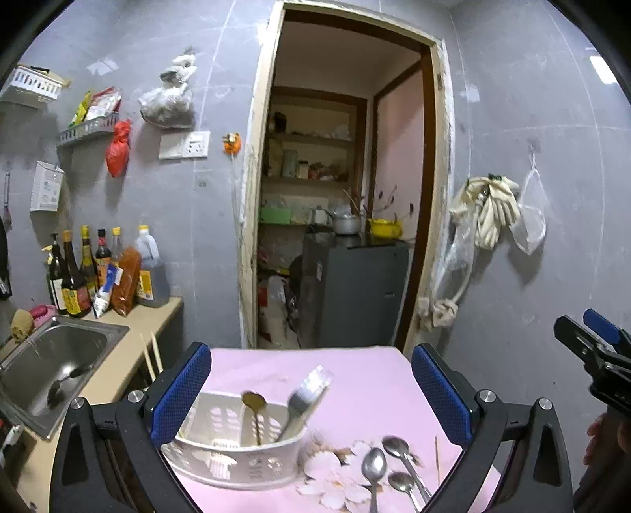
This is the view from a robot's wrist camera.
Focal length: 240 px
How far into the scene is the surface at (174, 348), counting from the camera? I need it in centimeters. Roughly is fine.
Approx. 80 cm

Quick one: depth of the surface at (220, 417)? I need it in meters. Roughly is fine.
Approx. 0.25 m

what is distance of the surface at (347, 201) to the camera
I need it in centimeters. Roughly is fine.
Approx. 210 cm

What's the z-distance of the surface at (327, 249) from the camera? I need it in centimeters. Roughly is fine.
Approx. 119 cm

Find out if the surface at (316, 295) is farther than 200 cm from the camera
No

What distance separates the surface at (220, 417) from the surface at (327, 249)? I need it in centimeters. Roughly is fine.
Approx. 100 cm

